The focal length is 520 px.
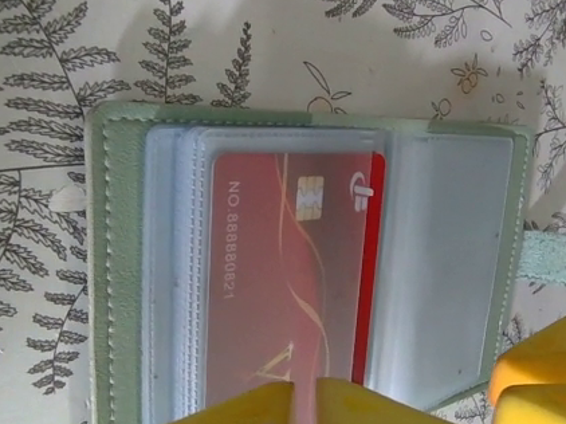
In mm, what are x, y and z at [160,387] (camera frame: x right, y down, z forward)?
(-28, 40, 120)

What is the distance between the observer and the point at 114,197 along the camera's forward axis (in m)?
0.11

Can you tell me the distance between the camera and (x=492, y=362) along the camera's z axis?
0.21 metres

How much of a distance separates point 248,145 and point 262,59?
0.03m

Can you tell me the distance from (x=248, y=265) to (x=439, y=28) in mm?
99

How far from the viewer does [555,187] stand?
221 millimetres

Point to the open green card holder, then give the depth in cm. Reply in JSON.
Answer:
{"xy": [118, 294], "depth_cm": 11.2}

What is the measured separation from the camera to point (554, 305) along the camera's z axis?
0.24 meters

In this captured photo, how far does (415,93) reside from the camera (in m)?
0.16

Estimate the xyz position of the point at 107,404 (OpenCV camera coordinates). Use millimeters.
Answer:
(-39, 43, 118)

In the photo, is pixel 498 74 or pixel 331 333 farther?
pixel 498 74

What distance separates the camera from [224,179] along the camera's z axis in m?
0.11

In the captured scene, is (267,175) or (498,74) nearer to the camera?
(267,175)

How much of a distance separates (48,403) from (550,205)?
20.3 centimetres

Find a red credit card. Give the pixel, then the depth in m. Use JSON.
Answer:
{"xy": [290, 267], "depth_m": 0.128}

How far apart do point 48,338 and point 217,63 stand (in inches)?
2.82

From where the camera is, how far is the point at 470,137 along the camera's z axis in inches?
6.67

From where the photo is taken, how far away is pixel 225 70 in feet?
0.41

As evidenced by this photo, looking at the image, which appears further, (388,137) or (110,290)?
(388,137)
